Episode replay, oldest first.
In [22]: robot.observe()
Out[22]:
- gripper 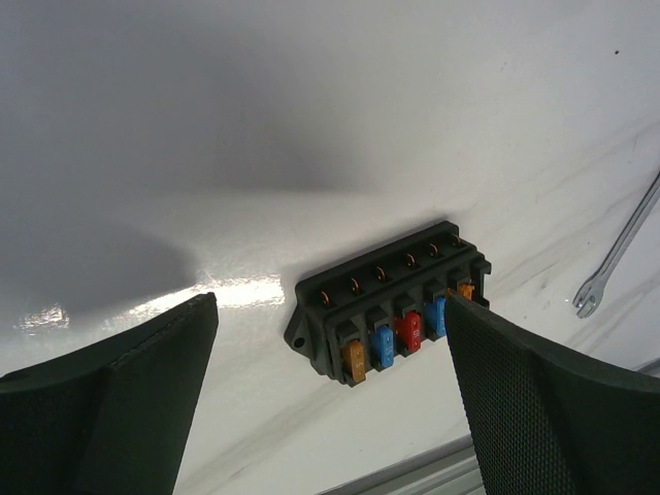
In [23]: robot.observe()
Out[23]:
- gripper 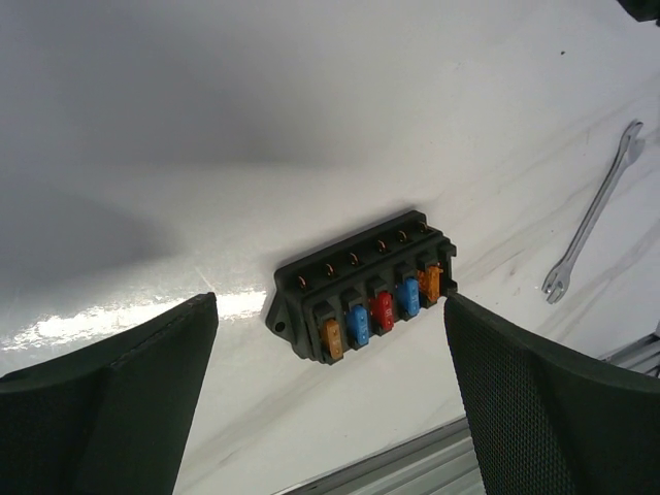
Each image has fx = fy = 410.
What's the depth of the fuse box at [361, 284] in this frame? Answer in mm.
192 millimeters.
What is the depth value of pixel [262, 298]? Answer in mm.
199 millimeters.
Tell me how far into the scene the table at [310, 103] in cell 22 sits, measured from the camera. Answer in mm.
158 millimeters.
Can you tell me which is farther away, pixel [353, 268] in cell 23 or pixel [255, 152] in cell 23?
Pixel [353, 268] in cell 23.
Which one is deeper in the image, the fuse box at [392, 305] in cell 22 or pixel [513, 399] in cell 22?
The fuse box at [392, 305] in cell 22.
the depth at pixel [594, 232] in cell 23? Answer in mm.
368 millimeters.
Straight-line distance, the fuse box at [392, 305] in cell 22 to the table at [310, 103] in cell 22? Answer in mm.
92 millimeters.
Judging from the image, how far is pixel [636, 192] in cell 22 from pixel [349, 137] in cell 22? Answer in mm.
277 millimeters.
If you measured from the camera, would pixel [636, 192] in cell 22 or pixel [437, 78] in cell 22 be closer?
Pixel [437, 78] in cell 22.
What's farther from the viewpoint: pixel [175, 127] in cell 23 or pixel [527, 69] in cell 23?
Pixel [527, 69] in cell 23.
